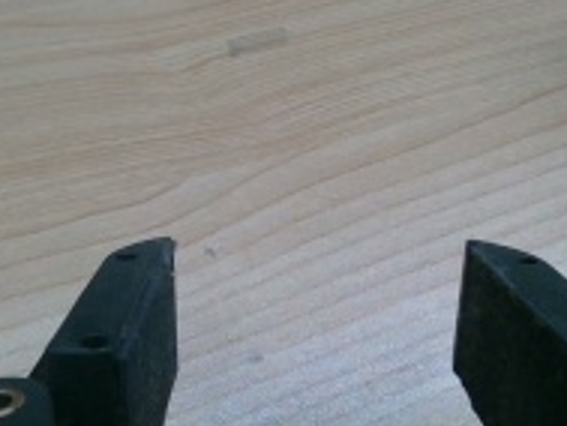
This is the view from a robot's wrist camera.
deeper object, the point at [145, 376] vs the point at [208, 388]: The point at [208, 388].
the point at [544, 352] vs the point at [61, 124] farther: The point at [61, 124].
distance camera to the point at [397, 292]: 15.2 centimeters.
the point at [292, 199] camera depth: 17.1 centimeters.
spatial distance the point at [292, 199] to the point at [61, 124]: 7.0 centimeters.
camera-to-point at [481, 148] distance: 19.2 centimeters.
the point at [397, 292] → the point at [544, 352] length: 7.6 centimeters.
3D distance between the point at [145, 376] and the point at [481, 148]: 14.1 centimeters.
